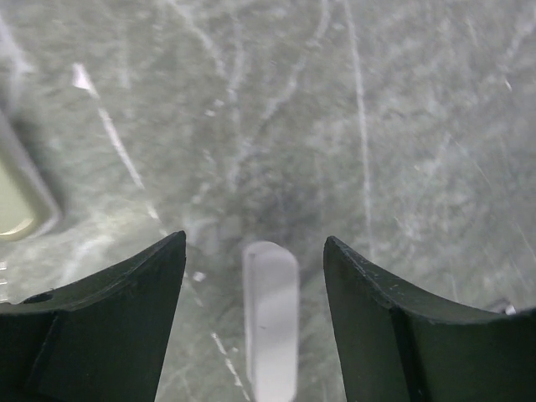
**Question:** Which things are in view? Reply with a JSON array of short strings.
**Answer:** ["two dark gripper fingers", "pale elongated object with a rounded end", "cream-beige object with a rounded corner", "scuffed grey surface"]

**Question:** Work out how far left or right the point at pixel [270, 327] is from the claw. Reply in plain English.
**Answer:** 0.8 cm right to line up with the point at pixel [270, 327].

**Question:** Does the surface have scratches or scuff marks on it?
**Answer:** Yes, the surface has pale scratches and scuff marks.

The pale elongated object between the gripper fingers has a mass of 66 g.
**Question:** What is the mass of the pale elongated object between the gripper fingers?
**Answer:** Its mass is 66 g.

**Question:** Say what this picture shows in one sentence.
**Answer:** Two dark gripper fingers reach over a scuffed grey surface, with a pale elongated object between them and part of a cream-beige object at the left edge.

**Question:** What distance is the point at pixel [270, 327] from the camera at? Reply in plain English.
**Answer:** About 20.2 cm from the camera.

